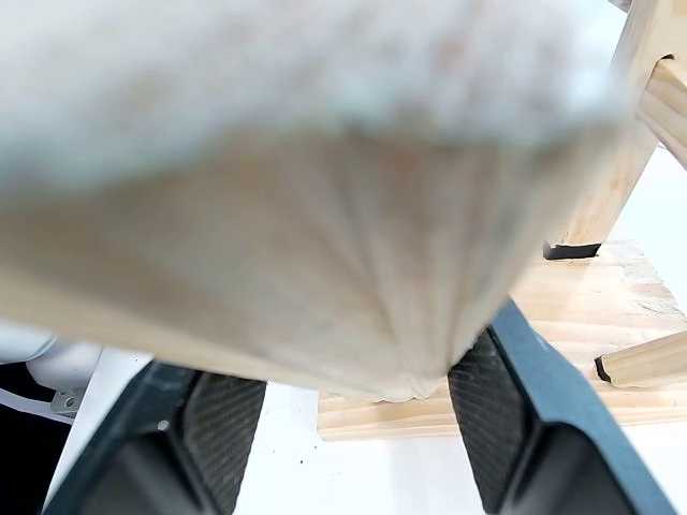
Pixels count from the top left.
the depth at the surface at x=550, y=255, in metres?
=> ~0.235 m.
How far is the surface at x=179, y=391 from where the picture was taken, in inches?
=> ~2.4 in.
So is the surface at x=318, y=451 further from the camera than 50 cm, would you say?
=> No.
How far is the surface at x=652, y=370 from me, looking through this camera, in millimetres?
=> ~161 mm.
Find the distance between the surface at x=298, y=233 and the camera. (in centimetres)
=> ~6.9 cm.
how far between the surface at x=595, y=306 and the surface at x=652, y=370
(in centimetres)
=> ~5.9 cm.
